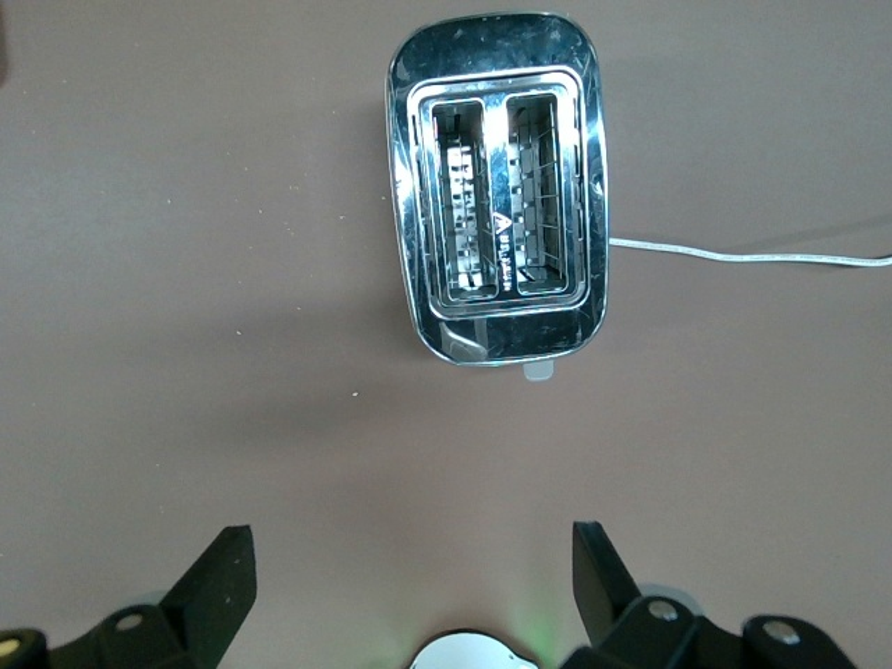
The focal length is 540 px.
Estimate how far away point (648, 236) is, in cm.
56.8
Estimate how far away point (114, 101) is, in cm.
53.9
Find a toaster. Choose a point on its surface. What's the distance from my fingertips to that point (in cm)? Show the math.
Where the fingertips would meet: pixel (413, 533), depth ≈ 16.4 cm
Toaster: pixel (499, 187), depth ≈ 38.2 cm
Forward = object depth − fingertip depth = 38.2 − 16.4 = 21.8 cm
Right of the fingertips ≈ 4.6 cm
Down from the fingertips ≈ -16.5 cm
Distance = √(forward² + right² + down²) = √(21.8² + 4.6² + (-16.5)²) = 27.7 cm
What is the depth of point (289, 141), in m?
0.55
